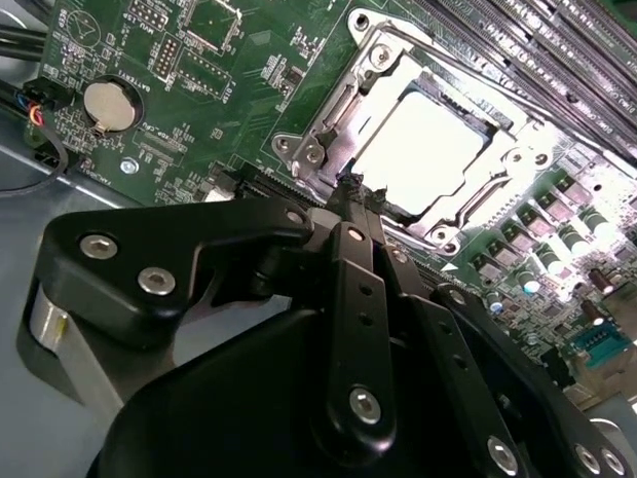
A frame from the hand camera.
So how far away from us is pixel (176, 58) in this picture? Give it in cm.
15.4 cm.
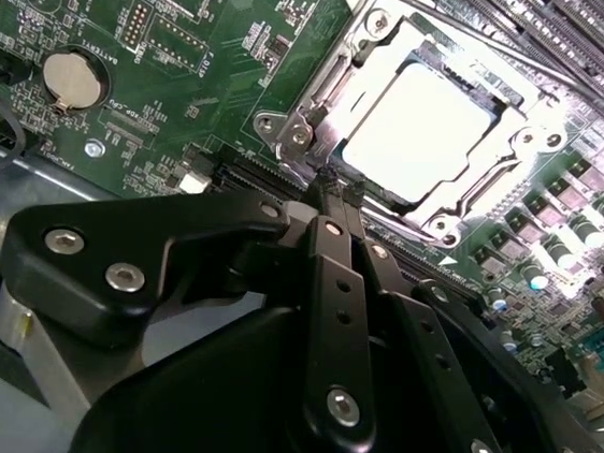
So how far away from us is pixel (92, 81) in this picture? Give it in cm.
14.8 cm.
